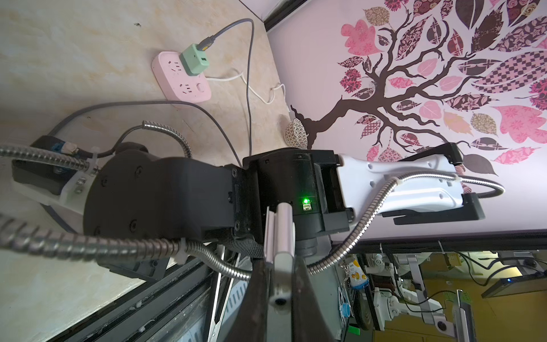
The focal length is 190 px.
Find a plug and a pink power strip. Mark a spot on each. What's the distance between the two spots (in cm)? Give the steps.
Plug: at (194, 59), depth ≈ 36.5 cm
Pink power strip: at (181, 87), depth ≈ 36.3 cm
Gap in the image plane ≈ 5.5 cm
Depth gap = 36.5 - 36.3 = 0.2 cm
Straight-line distance = √(gap in the image plane² + depth gap²) = √(5.5² + 0.2²) = 5.5 cm
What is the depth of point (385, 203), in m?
0.18
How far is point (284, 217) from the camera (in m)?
0.10
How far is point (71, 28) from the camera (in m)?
0.27
